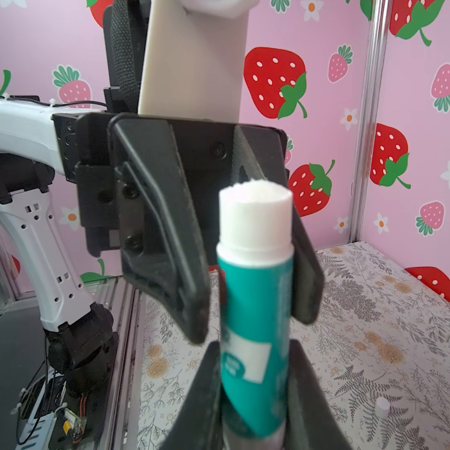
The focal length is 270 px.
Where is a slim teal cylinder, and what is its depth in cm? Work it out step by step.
Location: (253, 404)
Endpoints: (221, 347), (288, 347)
Size in the image = 288 − 221 = 67 px
True size ≈ 1.8 cm
Depth = focal length × true size / size in the image = 270 × 1.8 / 67 = 7.3 cm
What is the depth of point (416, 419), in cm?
42.8
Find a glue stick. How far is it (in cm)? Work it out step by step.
Location: (255, 250)
Endpoints: (220, 315), (290, 315)
Size in the image = 290 − 220 = 70 px
True size ≈ 1.8 cm
Depth = focal length × true size / size in the image = 270 × 1.8 / 70 = 6.9 cm
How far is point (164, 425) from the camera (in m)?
0.431
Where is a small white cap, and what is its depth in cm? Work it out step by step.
Location: (255, 203)
Endpoints: (219, 219), (291, 219)
Size in the image = 291 − 219 = 72 px
True size ≈ 1.8 cm
Depth = focal length × true size / size in the image = 270 × 1.8 / 72 = 6.8 cm
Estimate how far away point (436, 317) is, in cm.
62.0
